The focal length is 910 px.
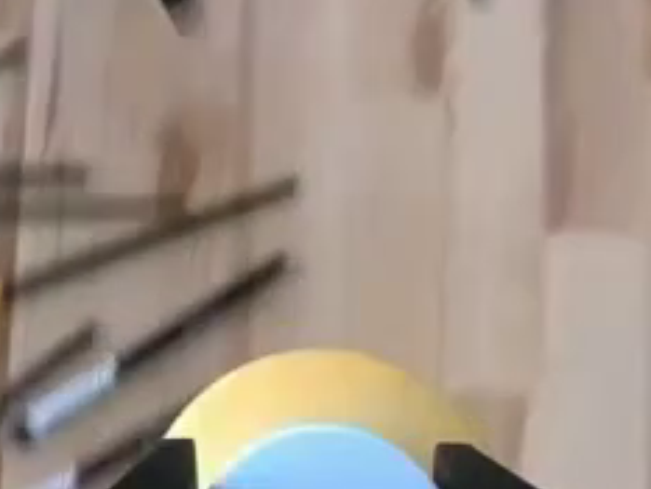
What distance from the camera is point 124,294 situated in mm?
368

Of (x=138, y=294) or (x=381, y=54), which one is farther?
(x=381, y=54)

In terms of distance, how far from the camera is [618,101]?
0.414 metres

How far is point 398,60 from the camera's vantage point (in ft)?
1.331

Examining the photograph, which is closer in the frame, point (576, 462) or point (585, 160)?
point (576, 462)

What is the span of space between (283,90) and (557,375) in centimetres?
16.6

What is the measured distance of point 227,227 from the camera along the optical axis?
1.247 ft

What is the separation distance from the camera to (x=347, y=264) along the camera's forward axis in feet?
1.257

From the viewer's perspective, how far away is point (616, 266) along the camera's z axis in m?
0.397

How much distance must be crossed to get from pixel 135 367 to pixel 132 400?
0.54 inches

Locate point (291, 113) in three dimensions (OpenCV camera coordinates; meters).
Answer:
(-0.015, -0.055, 0.395)

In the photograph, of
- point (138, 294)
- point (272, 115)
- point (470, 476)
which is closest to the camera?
point (470, 476)

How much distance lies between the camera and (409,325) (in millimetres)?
381

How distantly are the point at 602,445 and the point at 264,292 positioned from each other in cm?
15.4

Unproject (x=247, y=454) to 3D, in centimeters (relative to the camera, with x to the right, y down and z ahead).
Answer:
(-0.8, 2.1, 9.1)

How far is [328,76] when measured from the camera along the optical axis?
15.75 inches

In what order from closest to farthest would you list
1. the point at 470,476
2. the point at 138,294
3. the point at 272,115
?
the point at 470,476 < the point at 138,294 < the point at 272,115

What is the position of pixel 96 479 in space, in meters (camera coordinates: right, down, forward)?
(-0.092, 0.094, 0.348)

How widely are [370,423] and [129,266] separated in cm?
27.3

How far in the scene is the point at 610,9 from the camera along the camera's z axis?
0.423 metres

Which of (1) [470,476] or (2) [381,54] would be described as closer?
(1) [470,476]

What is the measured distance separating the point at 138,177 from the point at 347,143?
0.295ft

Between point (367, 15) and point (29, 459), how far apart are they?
9.33 inches
